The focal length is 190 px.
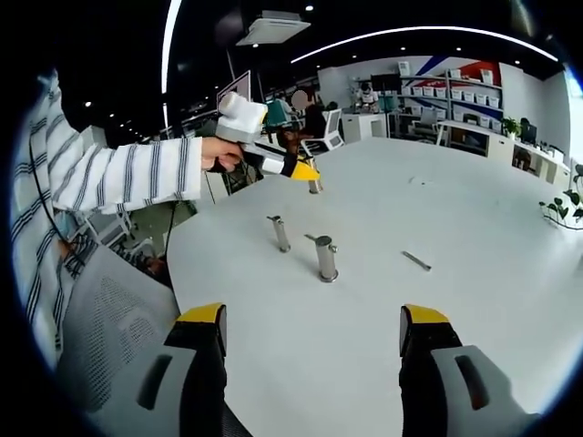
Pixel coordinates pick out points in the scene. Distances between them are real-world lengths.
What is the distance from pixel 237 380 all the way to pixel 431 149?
1017 mm

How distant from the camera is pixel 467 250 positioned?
226 millimetres

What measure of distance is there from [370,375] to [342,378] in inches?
1.09

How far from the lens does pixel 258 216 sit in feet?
1.451

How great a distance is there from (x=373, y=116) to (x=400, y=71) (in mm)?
2411

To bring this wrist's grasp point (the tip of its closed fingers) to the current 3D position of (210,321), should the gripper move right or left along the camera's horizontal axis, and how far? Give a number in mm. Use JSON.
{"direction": "left", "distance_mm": 51}

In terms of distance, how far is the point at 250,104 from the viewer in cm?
24.0

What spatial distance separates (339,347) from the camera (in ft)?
0.559

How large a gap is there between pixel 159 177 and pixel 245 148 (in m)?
0.145

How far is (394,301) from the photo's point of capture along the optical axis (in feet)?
0.659

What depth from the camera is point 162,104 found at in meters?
3.101

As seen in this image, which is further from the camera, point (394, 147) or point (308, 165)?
point (394, 147)

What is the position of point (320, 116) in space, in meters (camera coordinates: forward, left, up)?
(2.072, -0.198, 1.278)

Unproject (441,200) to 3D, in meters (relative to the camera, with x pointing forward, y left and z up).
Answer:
(0.357, -0.313, 0.051)

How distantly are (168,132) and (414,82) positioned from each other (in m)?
6.446

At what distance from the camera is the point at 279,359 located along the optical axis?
168mm

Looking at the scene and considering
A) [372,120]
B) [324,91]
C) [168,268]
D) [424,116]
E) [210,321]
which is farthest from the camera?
[324,91]

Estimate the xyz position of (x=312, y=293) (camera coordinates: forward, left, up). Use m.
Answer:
(0.239, -0.012, -0.091)

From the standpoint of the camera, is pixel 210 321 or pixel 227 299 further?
pixel 227 299

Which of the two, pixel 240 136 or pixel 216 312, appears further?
pixel 240 136

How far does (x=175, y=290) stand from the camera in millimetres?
274

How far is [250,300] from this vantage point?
0.243 m

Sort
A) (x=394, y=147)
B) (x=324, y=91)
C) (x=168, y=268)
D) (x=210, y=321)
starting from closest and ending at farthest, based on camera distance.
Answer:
(x=210, y=321)
(x=168, y=268)
(x=394, y=147)
(x=324, y=91)

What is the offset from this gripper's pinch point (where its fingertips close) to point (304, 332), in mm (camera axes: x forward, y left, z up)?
(67, 3, -61)

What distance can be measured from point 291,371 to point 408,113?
18.837 feet

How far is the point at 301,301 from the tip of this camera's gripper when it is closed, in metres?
0.112

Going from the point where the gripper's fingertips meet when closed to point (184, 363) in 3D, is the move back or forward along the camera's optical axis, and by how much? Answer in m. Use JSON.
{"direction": "back", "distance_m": 0.078}
